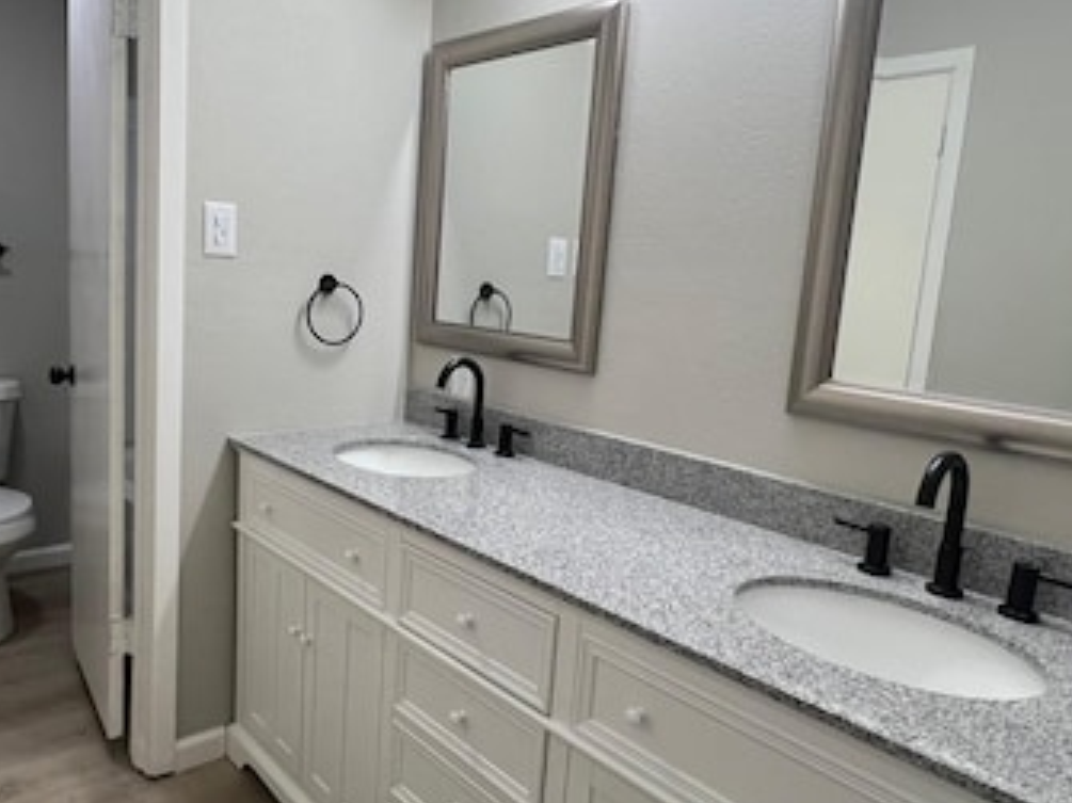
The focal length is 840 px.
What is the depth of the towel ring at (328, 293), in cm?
206.2
